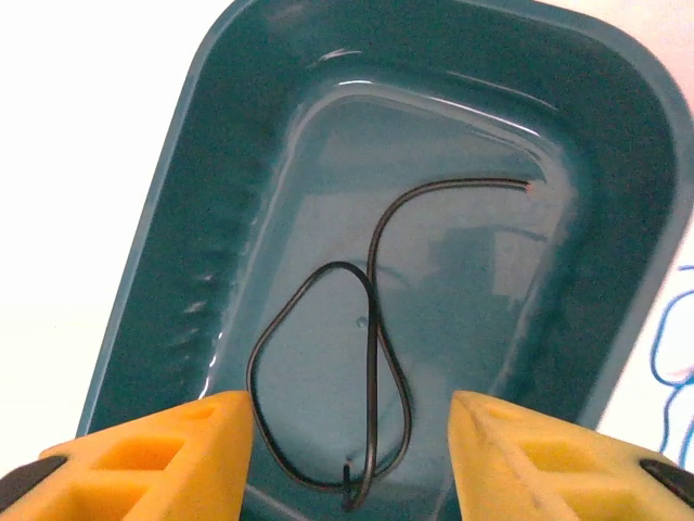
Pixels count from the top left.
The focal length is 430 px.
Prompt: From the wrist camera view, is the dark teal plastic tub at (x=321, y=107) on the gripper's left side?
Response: yes

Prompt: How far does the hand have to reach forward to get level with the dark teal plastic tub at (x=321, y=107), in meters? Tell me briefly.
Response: Around 0.143 metres to go.

